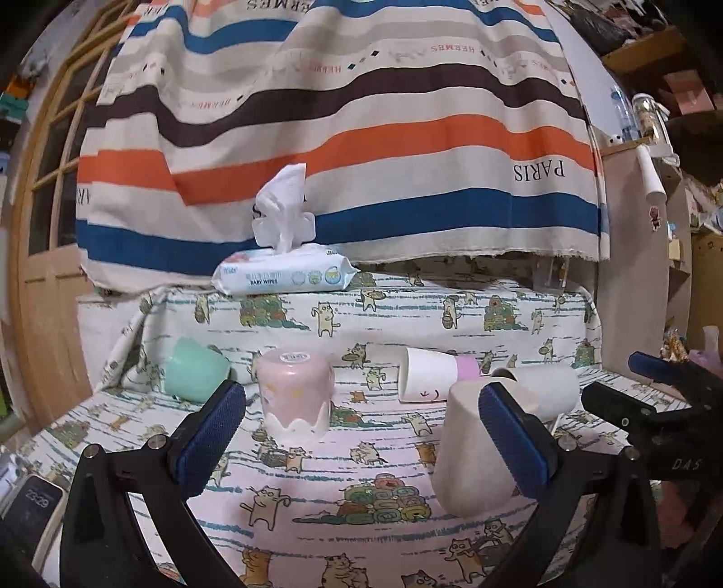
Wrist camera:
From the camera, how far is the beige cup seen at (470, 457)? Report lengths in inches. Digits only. 6.2
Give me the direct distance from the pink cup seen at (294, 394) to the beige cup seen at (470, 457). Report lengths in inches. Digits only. 7.0
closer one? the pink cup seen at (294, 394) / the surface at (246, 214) pink cup seen at (294, 394)
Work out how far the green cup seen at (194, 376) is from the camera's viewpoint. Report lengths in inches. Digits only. 12.8
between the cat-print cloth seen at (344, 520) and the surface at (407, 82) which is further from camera surface at (407, 82)
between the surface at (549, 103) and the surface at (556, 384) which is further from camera surface at (549, 103)
